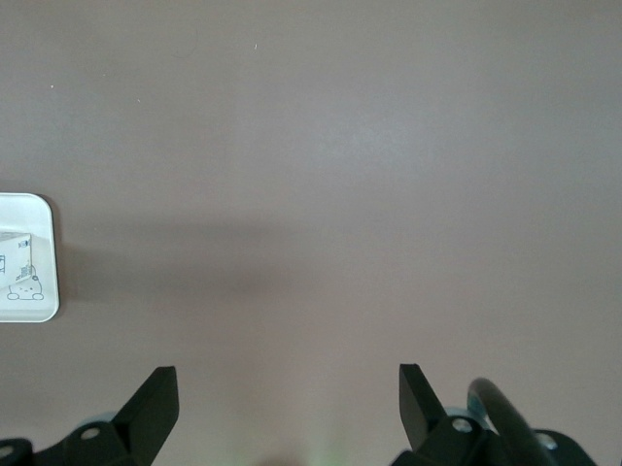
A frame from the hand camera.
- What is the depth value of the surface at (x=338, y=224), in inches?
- 25.0 inches.
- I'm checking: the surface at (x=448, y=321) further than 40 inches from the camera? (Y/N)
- N.
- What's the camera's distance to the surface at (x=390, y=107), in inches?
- 23.9 inches.
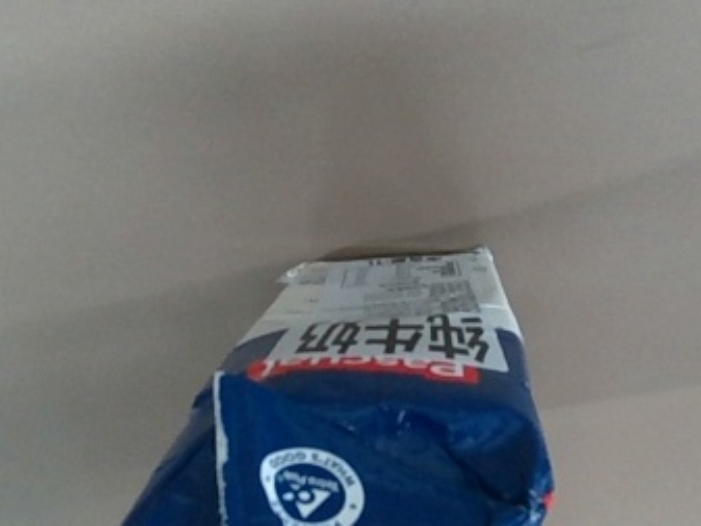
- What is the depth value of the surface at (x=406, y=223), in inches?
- 11.7 inches.
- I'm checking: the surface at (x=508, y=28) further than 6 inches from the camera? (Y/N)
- Y.
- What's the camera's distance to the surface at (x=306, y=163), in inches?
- 11.5 inches.
